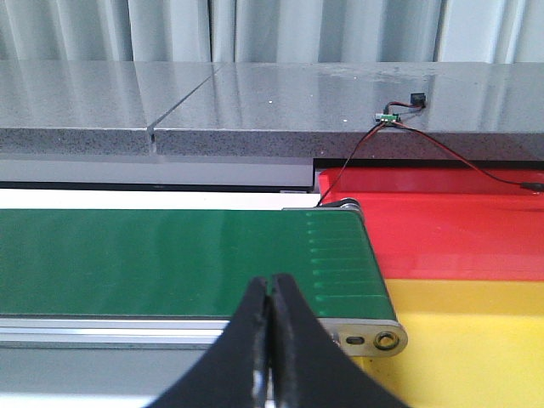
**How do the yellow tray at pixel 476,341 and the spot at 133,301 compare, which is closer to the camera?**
I'd say the spot at 133,301.

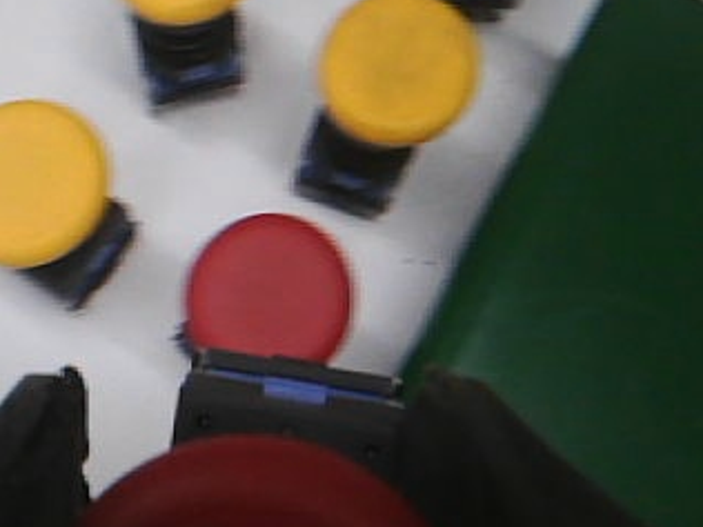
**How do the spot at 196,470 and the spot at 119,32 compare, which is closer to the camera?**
I'd say the spot at 196,470.

